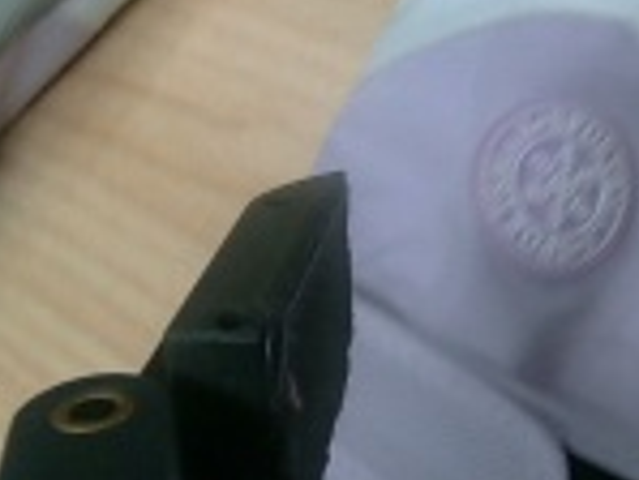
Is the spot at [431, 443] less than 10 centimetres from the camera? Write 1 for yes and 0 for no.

0

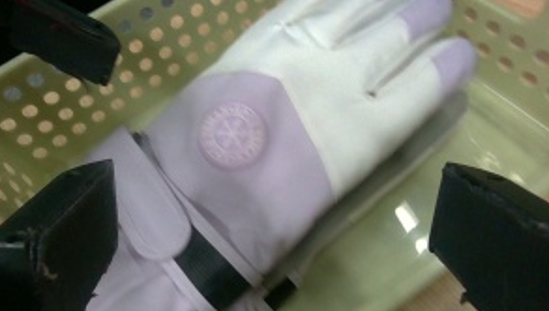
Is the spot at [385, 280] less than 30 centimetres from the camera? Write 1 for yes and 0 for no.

1

